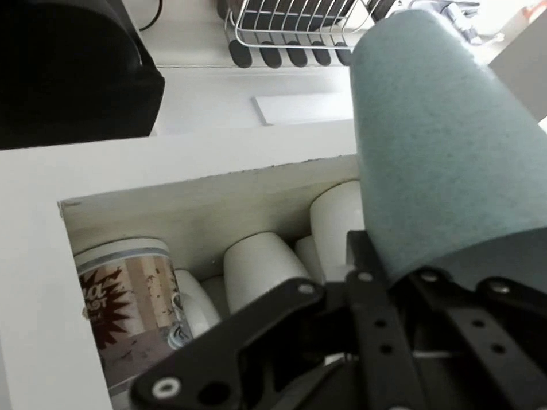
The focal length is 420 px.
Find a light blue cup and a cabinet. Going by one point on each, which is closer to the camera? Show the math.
Light blue cup: pixel (461, 161), depth ~ 12.9 cm
Cabinet: pixel (156, 163), depth ~ 28.3 cm
Depths: 12.9 < 28.3
Closer: light blue cup
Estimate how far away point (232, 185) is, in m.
0.325
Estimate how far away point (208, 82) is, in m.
0.765
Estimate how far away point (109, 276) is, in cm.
31.2
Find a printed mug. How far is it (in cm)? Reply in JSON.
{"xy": [128, 303], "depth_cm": 31.0}
